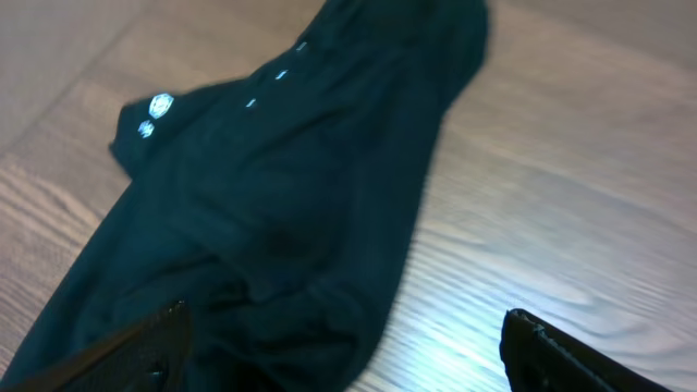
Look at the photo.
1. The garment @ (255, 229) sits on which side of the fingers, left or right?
Left.
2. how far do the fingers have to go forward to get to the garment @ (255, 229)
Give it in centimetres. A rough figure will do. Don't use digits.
Fifteen centimetres.
